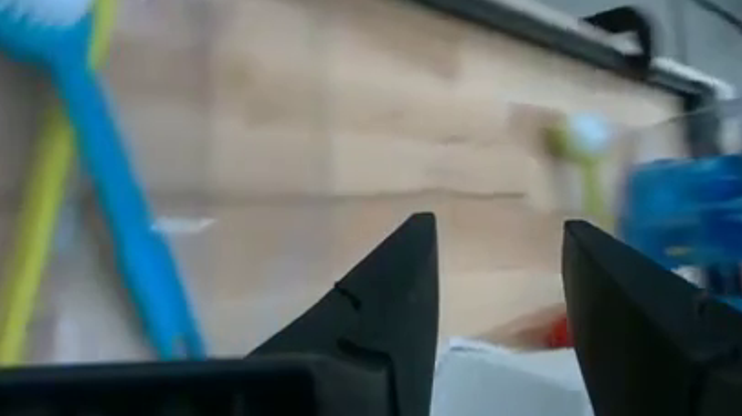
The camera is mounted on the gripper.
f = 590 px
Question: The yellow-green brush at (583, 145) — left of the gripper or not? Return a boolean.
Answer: false

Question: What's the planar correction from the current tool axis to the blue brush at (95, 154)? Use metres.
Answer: left 0.160 metres and down 0.033 metres

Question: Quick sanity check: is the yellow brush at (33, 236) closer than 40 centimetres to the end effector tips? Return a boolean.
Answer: true

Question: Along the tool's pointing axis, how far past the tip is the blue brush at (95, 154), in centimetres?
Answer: 13.1 centimetres

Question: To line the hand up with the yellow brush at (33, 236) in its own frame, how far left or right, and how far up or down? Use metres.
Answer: left 0.173 metres and down 0.056 metres

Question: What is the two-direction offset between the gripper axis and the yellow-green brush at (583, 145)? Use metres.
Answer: right 0.094 metres and down 0.113 metres

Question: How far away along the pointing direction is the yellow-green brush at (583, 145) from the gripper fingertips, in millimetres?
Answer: 356 millimetres

